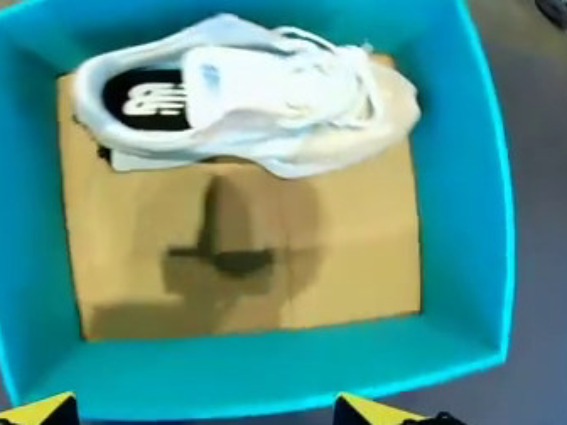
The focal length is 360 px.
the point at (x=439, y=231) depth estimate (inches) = 12.9
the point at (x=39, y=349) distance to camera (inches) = 8.4
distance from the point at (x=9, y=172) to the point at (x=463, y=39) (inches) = 14.4
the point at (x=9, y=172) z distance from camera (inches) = 8.2
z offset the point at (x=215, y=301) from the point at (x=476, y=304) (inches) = 2.3
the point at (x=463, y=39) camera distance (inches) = 9.4
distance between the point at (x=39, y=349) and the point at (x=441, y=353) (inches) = 12.5
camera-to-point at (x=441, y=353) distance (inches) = 9.8
